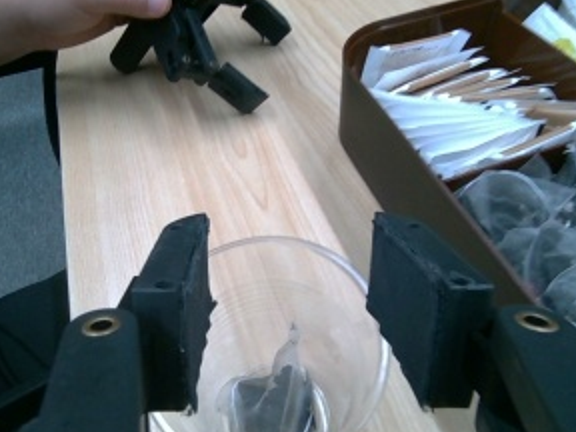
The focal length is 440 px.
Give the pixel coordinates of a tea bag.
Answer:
(271, 401)

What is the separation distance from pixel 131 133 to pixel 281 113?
0.115 meters

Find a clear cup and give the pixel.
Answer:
[271,353]

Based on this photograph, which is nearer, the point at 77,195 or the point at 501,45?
the point at 77,195

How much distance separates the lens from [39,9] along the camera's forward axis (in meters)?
0.272

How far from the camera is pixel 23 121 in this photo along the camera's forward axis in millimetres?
1365

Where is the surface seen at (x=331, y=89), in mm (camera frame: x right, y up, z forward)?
(33, 99, 342)

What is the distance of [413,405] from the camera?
19.9 centimetres

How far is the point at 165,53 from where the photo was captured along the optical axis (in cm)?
28.7

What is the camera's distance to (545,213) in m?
0.197

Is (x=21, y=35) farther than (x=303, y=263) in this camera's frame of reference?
Yes

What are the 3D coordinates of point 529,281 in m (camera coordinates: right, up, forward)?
(0.096, -0.026, 0.181)

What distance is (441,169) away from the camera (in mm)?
218

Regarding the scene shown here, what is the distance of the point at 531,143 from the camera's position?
22.4cm

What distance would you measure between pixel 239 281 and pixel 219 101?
16.8 centimetres

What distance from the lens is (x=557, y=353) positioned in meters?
0.064

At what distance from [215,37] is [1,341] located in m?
0.310

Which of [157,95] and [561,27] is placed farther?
[157,95]

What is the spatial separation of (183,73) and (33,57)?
180 millimetres
